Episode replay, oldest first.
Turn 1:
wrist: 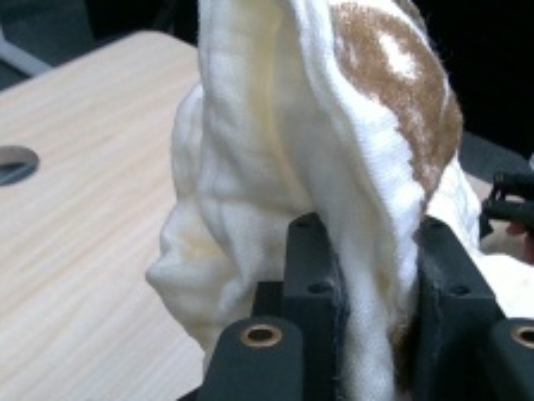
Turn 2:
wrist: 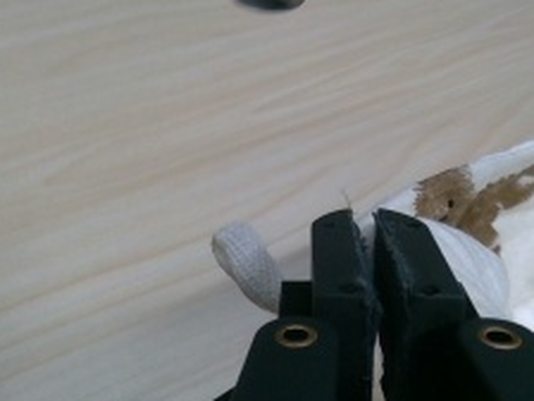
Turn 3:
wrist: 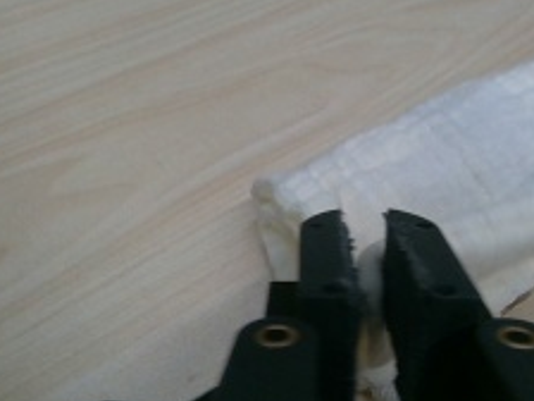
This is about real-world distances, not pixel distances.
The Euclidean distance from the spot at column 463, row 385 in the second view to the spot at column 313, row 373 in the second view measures 2 cm.
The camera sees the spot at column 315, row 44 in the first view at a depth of 8 cm.
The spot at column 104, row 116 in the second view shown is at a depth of 25 cm.
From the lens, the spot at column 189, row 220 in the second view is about 21 cm away.
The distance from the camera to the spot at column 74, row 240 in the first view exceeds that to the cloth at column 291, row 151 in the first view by 28 cm.
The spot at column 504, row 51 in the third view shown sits 20 cm from the camera.
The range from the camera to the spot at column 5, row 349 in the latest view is 14 cm.
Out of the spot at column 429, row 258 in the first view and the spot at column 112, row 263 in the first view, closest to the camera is the spot at column 429, row 258 in the first view.
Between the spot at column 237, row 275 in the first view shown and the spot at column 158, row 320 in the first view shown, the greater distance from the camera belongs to the spot at column 158, row 320 in the first view shown.
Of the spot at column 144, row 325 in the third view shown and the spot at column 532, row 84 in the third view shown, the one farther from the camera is the spot at column 532, row 84 in the third view shown.
